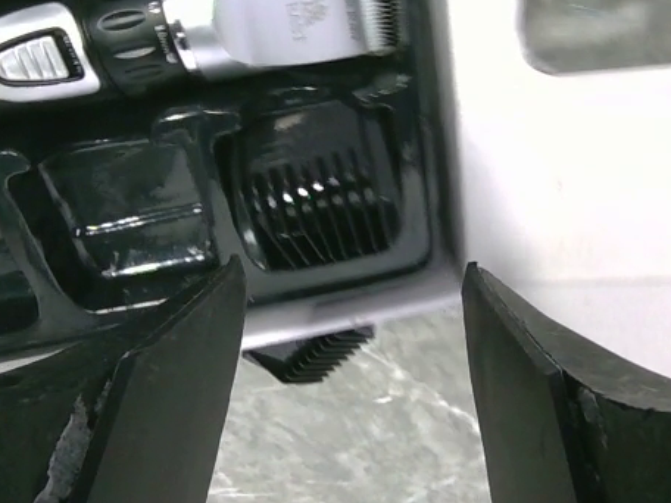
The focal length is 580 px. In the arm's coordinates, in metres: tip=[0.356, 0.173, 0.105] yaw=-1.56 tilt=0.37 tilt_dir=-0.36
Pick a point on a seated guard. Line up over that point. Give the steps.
Seated guard: pixel (320, 205)
Where the gripper would land: (339, 207)
Offset right in the image ≈ -0.005 m
Offset up in the image ≈ 0.001 m
Image right, in the arm's axes = (cos(yaw), sin(yaw)) = (cos(-1.56), sin(-1.56)) = (0.011, -1.000)
Image up, in the arm's axes = (-sin(yaw), cos(yaw)) = (1.000, 0.011)
Move = offset right × image right + offset up × image up = -0.005 × (0.011, -1.000) + 0.001 × (1.000, 0.011) = (0.001, 0.005) m
Target = tip + move = (0.356, 0.173) + (0.001, 0.005) = (0.357, 0.178) m
Length of the move = √(0.001² + 0.005²) = 0.005 m
Already lined up (within 0.02 m)? 0.005 < 0.02, so yes
